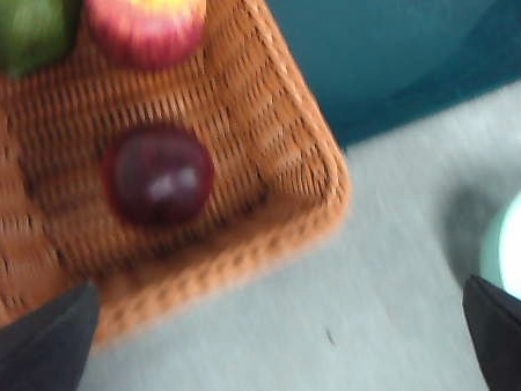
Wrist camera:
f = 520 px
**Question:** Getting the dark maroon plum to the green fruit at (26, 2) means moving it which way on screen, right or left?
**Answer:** left

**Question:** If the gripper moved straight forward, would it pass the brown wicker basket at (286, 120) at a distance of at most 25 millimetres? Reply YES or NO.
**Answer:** YES.

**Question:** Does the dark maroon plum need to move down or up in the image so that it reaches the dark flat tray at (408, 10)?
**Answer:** up

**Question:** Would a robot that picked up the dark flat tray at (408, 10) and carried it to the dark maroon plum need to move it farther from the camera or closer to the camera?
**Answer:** closer

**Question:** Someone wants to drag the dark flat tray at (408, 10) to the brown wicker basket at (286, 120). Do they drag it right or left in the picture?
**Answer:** left

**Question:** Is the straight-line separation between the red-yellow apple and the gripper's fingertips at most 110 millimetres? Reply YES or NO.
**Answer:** NO.

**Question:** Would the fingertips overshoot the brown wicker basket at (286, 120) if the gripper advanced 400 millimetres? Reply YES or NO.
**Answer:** YES.

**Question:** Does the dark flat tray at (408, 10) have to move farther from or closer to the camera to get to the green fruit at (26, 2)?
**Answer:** closer

